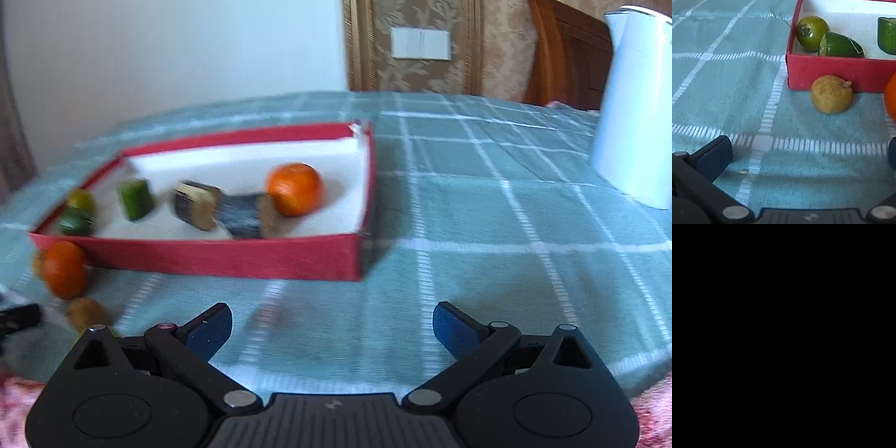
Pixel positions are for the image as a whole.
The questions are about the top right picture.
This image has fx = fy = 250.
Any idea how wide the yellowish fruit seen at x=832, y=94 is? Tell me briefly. Probably around 3.0 cm.
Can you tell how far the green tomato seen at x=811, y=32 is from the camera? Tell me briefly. Roughly 23.3 cm.
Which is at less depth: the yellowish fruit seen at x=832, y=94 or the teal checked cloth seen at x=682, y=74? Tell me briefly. The yellowish fruit is the nearer one.
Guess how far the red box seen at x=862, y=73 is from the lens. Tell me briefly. 18.7 cm.
